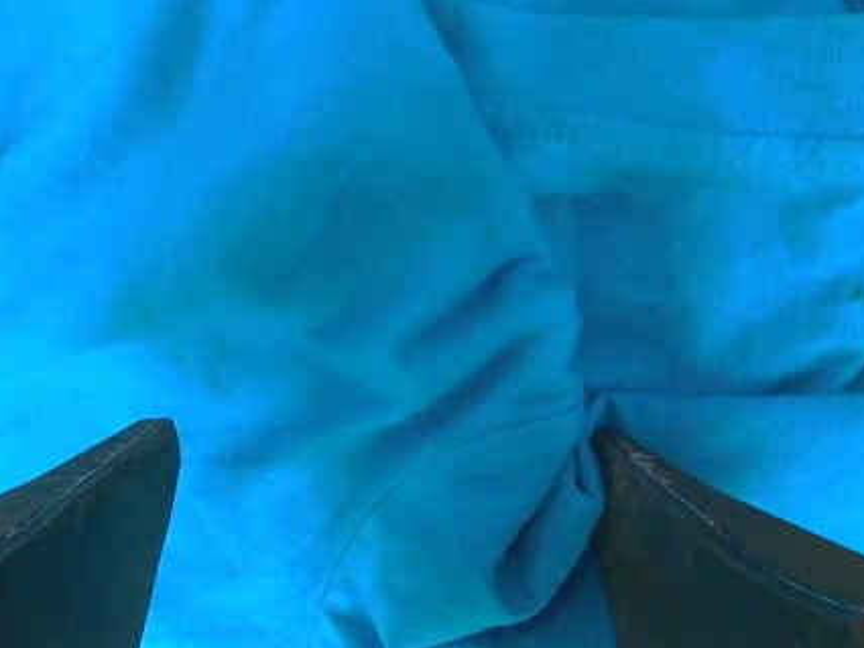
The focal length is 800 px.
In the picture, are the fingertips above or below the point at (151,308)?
below
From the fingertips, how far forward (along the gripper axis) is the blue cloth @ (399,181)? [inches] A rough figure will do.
1 inch
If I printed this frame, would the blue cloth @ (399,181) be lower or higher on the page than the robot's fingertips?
higher
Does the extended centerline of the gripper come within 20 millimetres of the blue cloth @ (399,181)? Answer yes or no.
no
